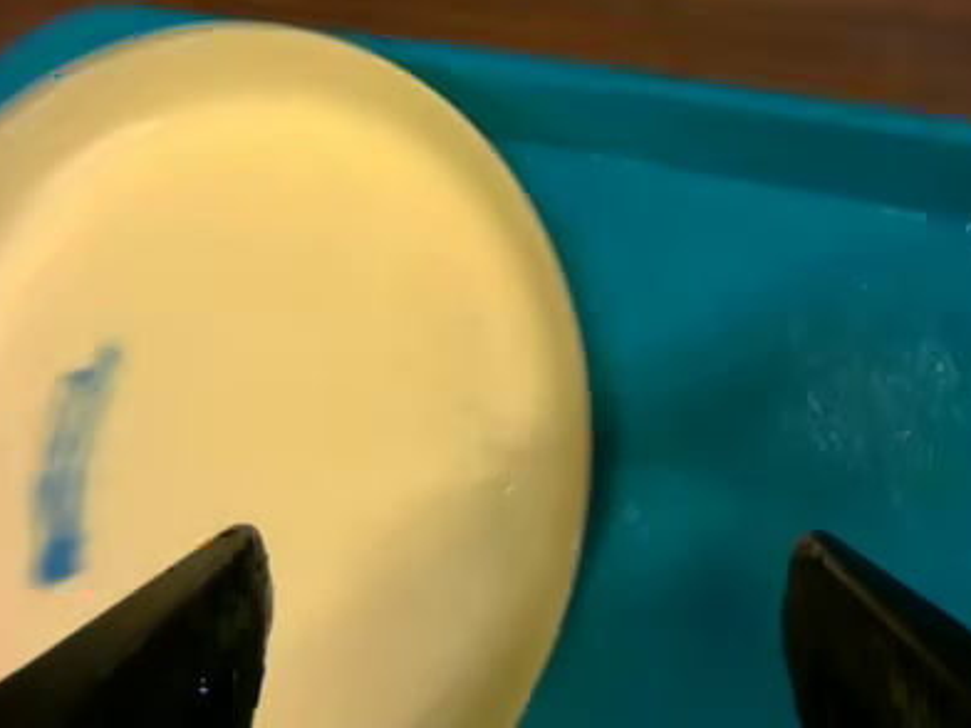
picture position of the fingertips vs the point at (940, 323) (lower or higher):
lower
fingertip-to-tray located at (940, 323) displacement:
right by 8 centimetres, up by 0 centimetres, forward by 6 centimetres
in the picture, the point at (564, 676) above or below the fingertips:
below
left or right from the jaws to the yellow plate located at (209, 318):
left
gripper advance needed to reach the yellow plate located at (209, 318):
9 centimetres
